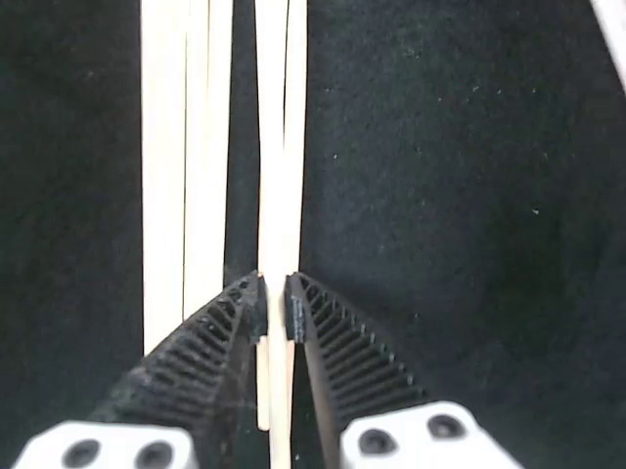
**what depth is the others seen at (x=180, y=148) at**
12.8 centimeters

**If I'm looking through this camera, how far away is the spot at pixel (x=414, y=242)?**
14.3 centimeters

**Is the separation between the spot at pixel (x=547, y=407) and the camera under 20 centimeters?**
Yes

